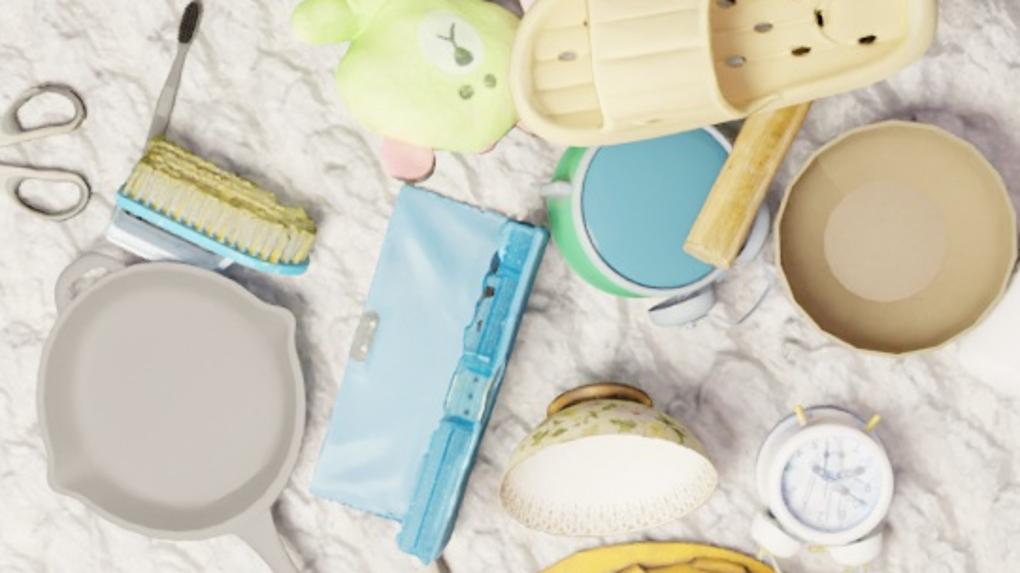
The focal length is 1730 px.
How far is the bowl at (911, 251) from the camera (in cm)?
113.0
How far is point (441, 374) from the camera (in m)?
1.102
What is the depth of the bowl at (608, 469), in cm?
114.2
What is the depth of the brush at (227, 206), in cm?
116.6
